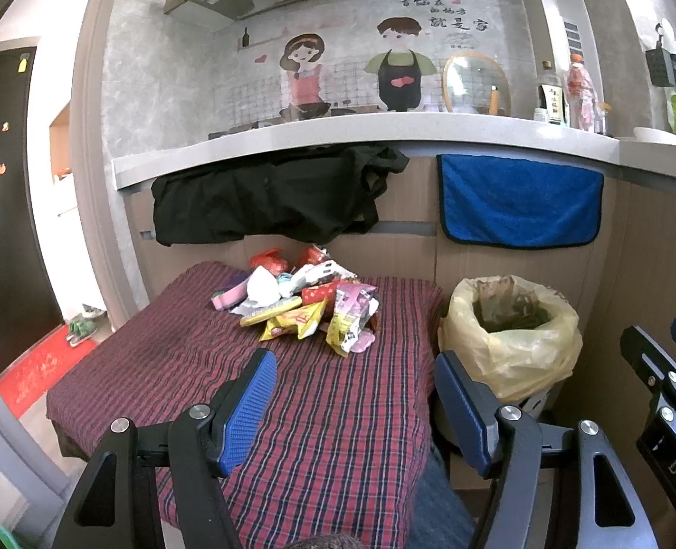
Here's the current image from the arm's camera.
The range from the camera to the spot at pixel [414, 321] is 451 mm.
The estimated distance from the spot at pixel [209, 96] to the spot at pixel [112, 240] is 789 mm.
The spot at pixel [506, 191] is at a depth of 457 mm.
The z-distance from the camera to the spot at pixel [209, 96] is 1061 mm.
